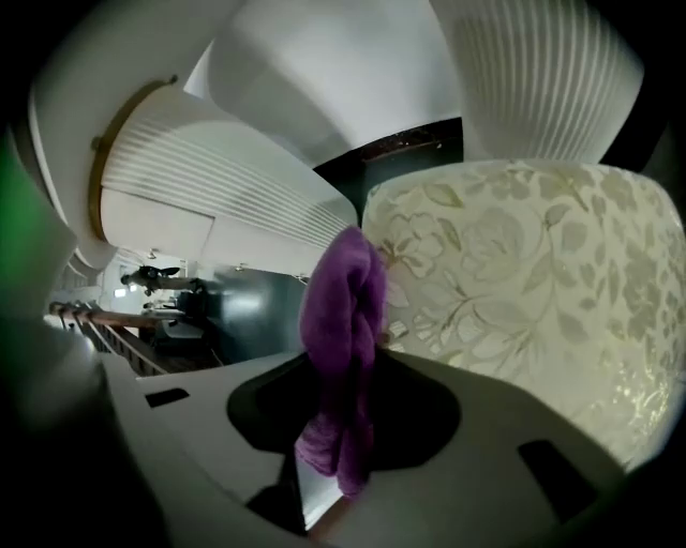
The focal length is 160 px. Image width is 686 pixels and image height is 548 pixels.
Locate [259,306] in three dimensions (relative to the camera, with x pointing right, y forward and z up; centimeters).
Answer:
(-63.6, 112.0, -25.9)

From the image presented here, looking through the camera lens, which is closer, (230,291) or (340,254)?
(340,254)

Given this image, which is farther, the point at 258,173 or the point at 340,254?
the point at 258,173

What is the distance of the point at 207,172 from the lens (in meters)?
0.213

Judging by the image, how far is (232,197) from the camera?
0.268 metres

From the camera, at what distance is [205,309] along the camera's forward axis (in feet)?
7.435

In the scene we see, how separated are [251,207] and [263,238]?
0.281 feet

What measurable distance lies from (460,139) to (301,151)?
644mm

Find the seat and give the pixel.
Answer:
(526, 278)

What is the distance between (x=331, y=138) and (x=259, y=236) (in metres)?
0.518

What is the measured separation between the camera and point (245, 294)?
1280 mm

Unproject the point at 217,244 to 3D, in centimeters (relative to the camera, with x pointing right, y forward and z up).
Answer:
(-29.2, 31.3, 6.3)

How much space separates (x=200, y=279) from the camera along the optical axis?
8.210 feet

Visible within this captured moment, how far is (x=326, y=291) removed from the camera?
0.082m

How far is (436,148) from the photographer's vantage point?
464mm

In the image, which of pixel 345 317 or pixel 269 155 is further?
pixel 269 155

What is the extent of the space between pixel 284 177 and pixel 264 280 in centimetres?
90.6

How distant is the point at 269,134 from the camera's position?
1.668 ft

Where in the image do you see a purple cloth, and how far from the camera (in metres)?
(343,310), 0.080 metres
